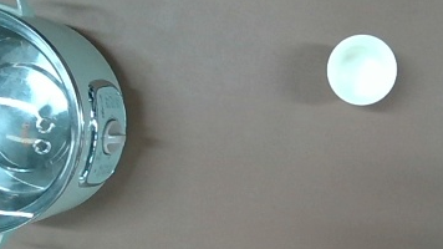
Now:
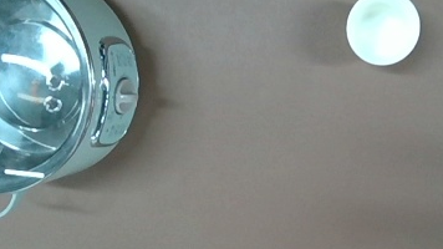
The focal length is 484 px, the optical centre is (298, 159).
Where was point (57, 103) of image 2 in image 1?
[47, 145]
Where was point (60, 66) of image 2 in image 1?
[48, 107]
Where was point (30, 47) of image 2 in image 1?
[20, 91]
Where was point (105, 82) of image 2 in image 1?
[93, 123]
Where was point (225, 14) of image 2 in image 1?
[211, 56]
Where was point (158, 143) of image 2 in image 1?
[145, 182]
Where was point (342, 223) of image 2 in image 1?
out of view
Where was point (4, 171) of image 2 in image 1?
out of view
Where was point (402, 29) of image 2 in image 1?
[380, 70]
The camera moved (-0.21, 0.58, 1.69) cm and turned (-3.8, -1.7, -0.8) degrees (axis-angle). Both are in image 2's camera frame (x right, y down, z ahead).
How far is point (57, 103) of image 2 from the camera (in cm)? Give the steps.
Same point in image 1: (47, 145)
Lens distortion: small
Corrected for the turn = (47, 145) rotated by (3.8, 1.7, 0.8) degrees = (64, 110)
Disparity in x = 64 - 57 = 7 px, too small to triangulate
Depth ~ 52.3 cm
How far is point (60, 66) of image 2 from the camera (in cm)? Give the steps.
Same point in image 1: (48, 107)
Lens distortion: small
Corrected for the turn = (48, 107) rotated by (3.8, 1.7, 0.8) degrees = (65, 72)
Disparity in y = 72 - 66 = 6 px, too small to triangulate
Depth ~ 53.2 cm
